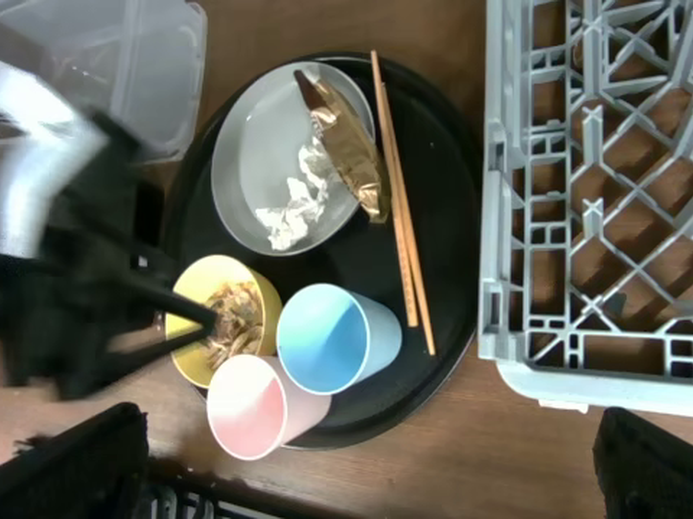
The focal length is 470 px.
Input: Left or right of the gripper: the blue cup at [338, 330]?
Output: Left
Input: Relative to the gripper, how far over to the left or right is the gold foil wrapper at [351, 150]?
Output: Left 16 mm
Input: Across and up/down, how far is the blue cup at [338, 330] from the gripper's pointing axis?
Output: Left 25 mm, down 137 mm
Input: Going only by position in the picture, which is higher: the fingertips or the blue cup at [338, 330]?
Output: The blue cup at [338, 330]
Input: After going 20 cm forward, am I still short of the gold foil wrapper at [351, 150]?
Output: Yes
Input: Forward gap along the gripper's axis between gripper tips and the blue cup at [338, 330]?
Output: 244 mm
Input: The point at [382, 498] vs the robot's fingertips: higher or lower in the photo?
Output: Lower
